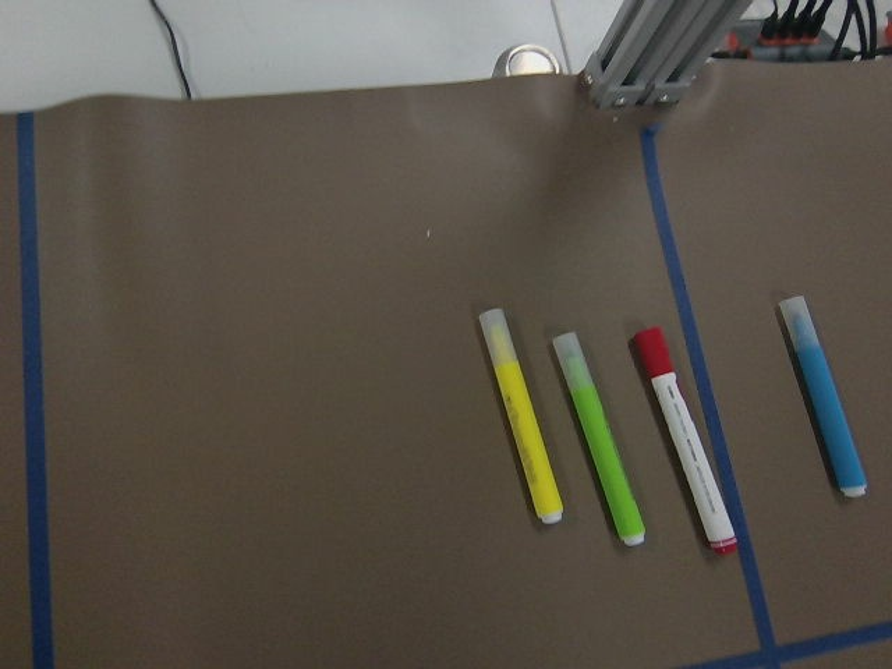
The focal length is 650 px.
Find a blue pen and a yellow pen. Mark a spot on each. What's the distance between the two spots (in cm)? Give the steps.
Blue pen: at (816, 370), depth ≈ 43.5 cm
Yellow pen: at (512, 386), depth ≈ 40.3 cm
Gap in the image plane ≈ 20.8 cm
Depth gap = 43.5 − 40.3 = 3.2 cm
Distance = √(gap in the image plane² + depth gap²) = √(20.8² + 3.2²) = 21.0 cm
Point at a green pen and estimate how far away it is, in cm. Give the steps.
Pixel: (620, 501)
Edge pixels: (564, 335), (635, 543)
Span in pixels = √((635 − 564)² + (543 − 335)²) = 220 px
Actual span ≈ 13.6 cm
Distance = focal length × actual span / span in pixels = 650 × 13.6 / 220 = 40.2 cm
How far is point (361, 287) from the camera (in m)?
0.399
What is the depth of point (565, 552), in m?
0.398
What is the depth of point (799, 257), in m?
0.454
